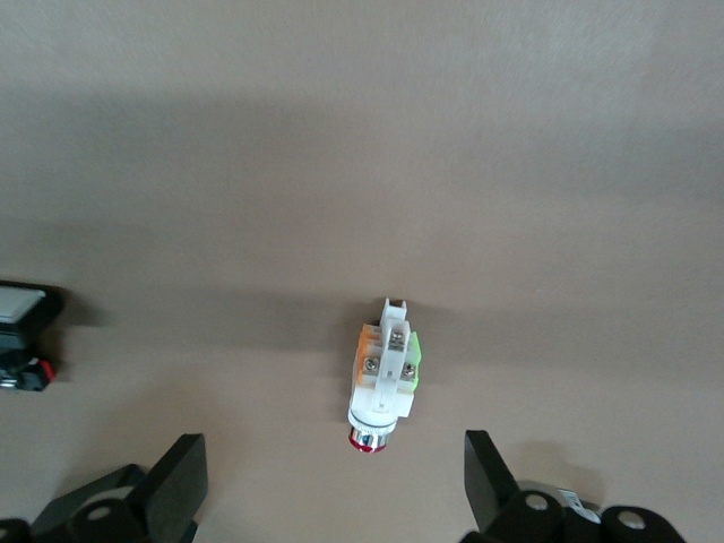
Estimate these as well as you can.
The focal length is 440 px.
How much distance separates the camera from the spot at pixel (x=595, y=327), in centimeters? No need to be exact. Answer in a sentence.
From the lens, the spot at pixel (x=595, y=327) is about 24 cm away.
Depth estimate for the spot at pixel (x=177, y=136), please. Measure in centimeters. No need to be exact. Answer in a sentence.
Relative to the camera, the spot at pixel (x=177, y=136) sits at a depth of 20 cm.
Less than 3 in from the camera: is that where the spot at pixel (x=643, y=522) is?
No
